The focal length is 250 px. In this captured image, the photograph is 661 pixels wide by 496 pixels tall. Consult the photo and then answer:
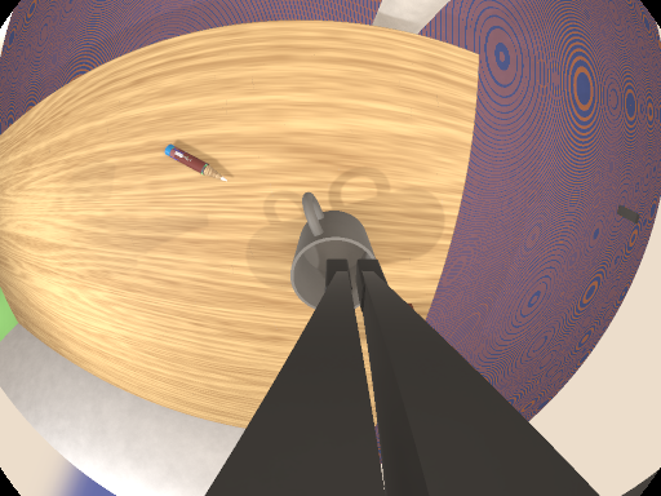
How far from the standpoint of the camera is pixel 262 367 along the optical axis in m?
0.419

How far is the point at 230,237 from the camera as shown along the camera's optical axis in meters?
0.306

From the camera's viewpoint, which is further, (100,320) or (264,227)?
(100,320)

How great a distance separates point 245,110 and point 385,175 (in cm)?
17.9

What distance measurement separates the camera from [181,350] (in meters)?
0.410

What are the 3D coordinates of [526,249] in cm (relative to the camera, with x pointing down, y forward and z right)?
(1.3, 133.5, 135.3)

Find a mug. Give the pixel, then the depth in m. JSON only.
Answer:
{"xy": [318, 255], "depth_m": 0.313}

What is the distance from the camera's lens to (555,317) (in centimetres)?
165.2

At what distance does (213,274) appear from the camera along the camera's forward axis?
0.331 meters

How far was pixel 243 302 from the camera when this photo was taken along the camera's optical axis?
1.155 feet

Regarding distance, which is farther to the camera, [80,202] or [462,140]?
[80,202]

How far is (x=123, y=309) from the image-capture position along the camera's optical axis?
1.217 ft

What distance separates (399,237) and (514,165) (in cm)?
134.8

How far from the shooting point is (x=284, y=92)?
0.233 metres

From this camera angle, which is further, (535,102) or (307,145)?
(535,102)

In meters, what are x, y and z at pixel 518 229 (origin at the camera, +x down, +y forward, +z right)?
(-0.121, 1.272, 1.213)

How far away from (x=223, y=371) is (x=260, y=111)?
0.470 meters

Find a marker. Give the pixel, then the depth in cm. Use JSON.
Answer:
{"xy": [193, 162], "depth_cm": 25.0}

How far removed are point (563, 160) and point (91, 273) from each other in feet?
7.456
